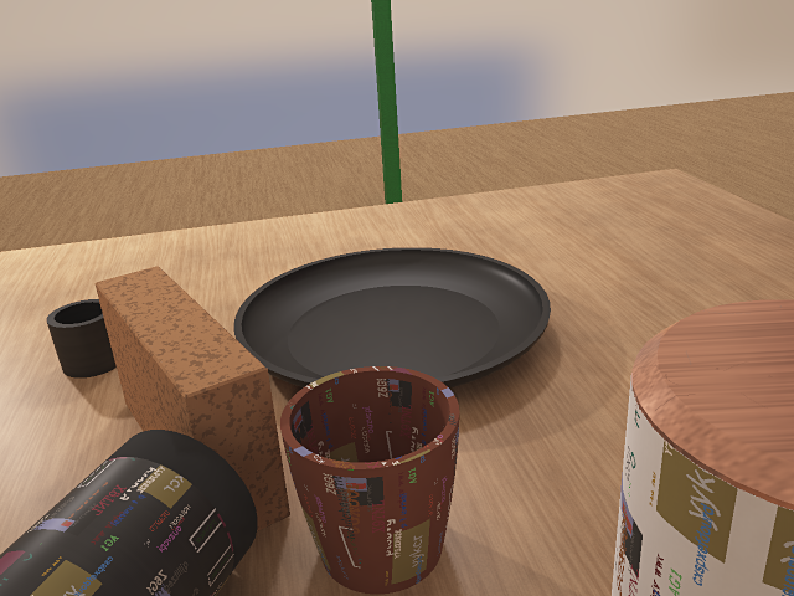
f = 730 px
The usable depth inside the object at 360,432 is 50 mm.
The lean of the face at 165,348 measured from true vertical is 90 deg.
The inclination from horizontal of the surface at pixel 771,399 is 0 deg.
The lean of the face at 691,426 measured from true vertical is 45 deg.
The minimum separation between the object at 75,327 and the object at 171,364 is 39 mm.
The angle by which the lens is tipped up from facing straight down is 65 deg.
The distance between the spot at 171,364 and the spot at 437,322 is 186 mm.
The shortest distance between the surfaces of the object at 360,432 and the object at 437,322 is 52 mm.
